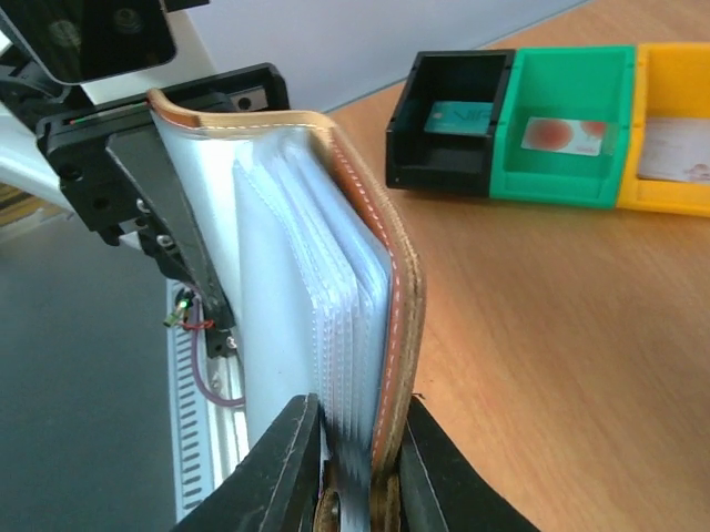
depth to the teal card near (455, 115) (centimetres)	56.3
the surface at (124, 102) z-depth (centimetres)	17.4
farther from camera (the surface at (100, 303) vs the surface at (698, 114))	surface at (100, 303)
